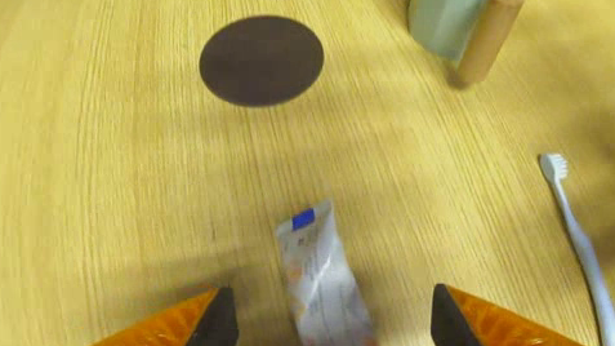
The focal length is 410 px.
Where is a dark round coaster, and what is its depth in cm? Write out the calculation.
Pixel: (263, 60)
Edges: (199, 61), (324, 61)
Span in pixels = 324 - 199 = 125 px
Actual span ≈ 8.9 cm
Depth = focal length * actual span / span in pixels = 410 * 8.9 / 125 = 29.2 cm
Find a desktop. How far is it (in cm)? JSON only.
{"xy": [47, 165], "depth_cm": 22.8}
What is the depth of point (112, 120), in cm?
25.1
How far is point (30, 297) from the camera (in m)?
0.180
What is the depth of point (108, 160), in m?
0.235
